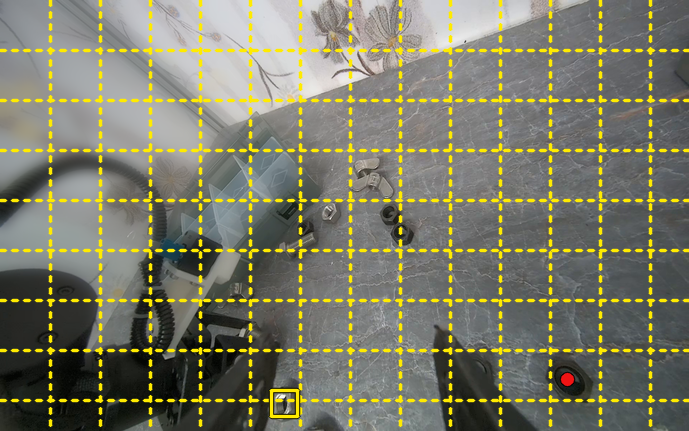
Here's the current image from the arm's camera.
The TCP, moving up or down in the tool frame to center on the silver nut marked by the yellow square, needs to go 19.1cm down.
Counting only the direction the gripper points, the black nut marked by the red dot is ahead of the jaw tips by 2.9cm.
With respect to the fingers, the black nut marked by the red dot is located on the right.
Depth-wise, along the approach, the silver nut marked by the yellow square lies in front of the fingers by 7.6cm.
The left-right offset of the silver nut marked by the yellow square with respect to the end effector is 6.9cm left.
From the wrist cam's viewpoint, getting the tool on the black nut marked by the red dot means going down.
